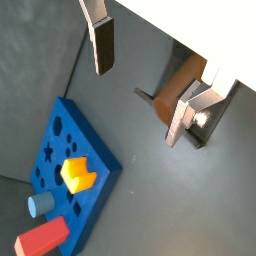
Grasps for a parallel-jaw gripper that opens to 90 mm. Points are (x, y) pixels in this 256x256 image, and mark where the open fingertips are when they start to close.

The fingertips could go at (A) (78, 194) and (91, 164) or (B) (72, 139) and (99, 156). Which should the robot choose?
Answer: A

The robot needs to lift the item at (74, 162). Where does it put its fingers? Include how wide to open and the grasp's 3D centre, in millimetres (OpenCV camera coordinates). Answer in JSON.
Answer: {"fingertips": [[75, 154], [87, 193]], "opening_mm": 69, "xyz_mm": [-93, 70, 333]}

